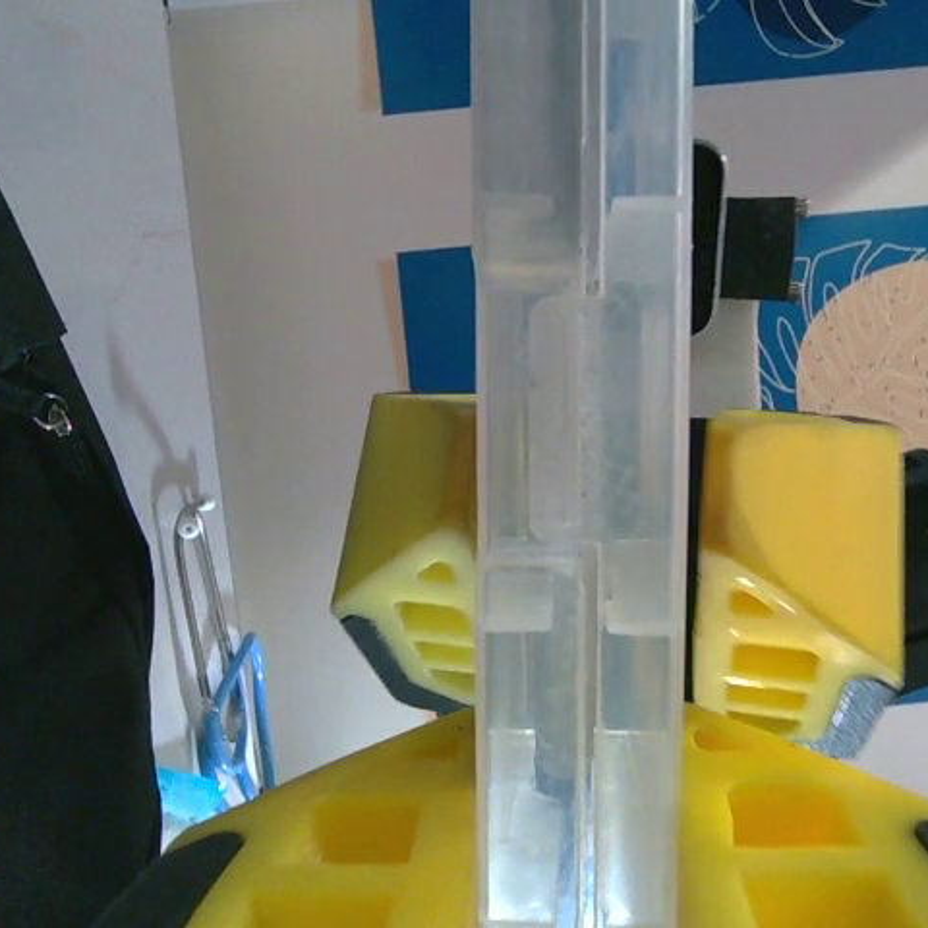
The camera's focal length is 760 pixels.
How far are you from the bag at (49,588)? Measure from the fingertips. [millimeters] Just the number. 261
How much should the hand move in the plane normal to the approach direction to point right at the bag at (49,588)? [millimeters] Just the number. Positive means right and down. (-190, 88)
